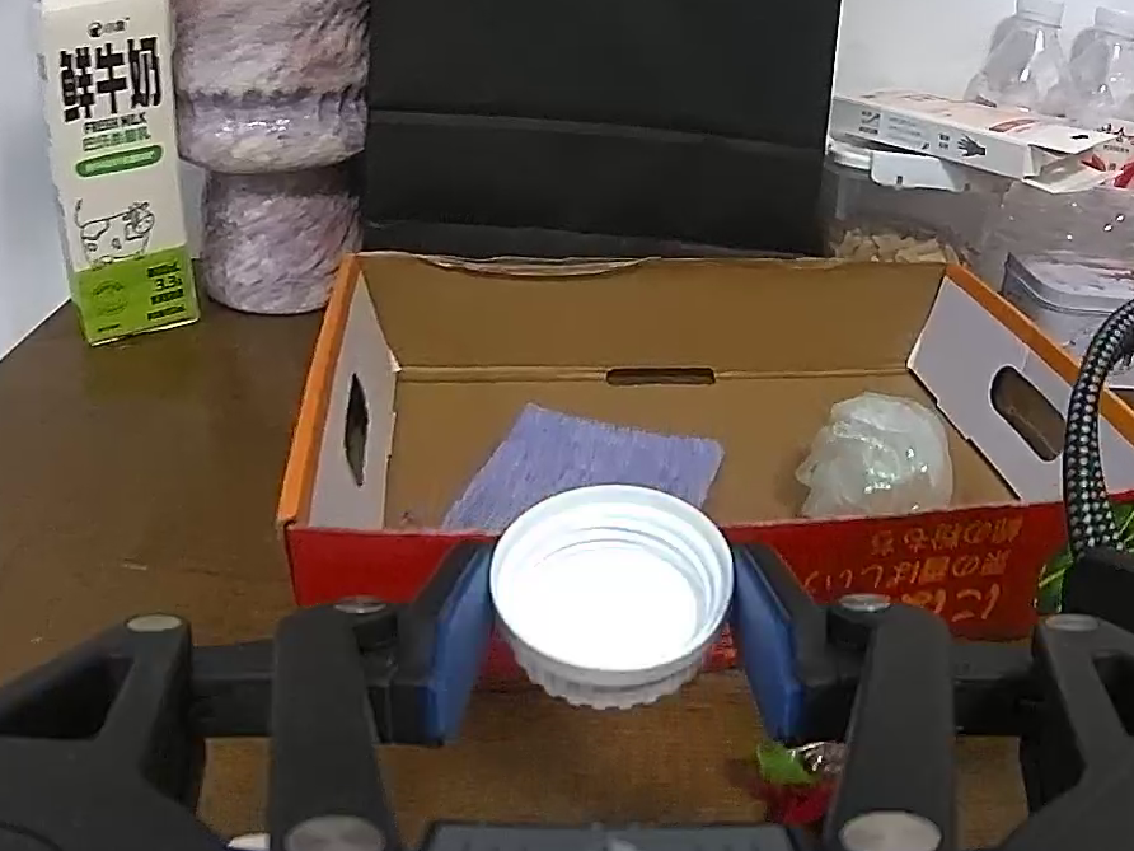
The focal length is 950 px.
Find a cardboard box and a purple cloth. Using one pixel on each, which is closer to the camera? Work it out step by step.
Cardboard box: at (432, 352), depth ≈ 48.7 cm
Purple cloth: at (553, 450), depth ≈ 43.0 cm
Compare the depths: 43.0 < 48.7
Closer: purple cloth
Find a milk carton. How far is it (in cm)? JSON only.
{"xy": [108, 101], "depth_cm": 45.4}
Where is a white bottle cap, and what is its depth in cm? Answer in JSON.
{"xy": [609, 583], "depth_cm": 14.6}
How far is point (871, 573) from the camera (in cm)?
29.6
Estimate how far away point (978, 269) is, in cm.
54.7
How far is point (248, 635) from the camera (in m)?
0.311
